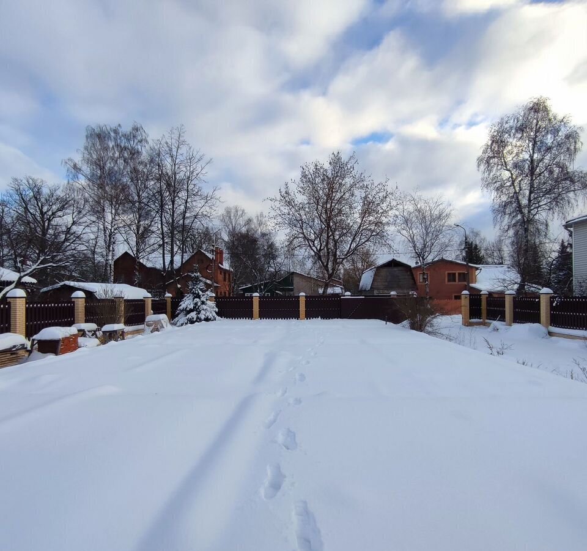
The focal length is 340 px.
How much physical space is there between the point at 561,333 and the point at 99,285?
66.5ft

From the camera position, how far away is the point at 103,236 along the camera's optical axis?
2228 cm

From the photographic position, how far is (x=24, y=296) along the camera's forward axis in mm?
8742

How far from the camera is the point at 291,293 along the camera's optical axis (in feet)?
157

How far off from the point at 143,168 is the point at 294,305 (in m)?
13.7

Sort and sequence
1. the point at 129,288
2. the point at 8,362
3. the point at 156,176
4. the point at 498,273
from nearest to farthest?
the point at 8,362 < the point at 129,288 < the point at 156,176 < the point at 498,273

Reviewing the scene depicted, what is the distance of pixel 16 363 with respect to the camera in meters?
6.94

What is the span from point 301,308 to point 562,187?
16.0 metres

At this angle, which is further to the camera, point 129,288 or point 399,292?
point 399,292

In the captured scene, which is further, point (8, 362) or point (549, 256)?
point (549, 256)

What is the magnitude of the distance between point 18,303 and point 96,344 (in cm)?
226

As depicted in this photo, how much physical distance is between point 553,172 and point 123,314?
23.2m

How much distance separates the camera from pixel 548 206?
19.6 metres

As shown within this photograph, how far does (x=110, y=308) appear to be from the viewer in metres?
11.7

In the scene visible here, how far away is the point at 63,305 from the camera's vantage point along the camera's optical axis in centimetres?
1090

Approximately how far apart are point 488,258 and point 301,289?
31.7 m

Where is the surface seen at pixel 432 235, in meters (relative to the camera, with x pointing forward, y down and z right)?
(36.22, -4.24, 14.73)

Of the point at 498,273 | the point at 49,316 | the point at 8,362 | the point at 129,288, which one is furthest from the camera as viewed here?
the point at 498,273

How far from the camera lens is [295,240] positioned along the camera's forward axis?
24.3 m

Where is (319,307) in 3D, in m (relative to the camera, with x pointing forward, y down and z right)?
(19.45, 1.79, 1.48)

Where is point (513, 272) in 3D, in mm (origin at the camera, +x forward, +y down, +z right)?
(27516, -270, 17679)

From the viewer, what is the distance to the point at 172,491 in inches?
82.4

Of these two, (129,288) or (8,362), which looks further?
(129,288)
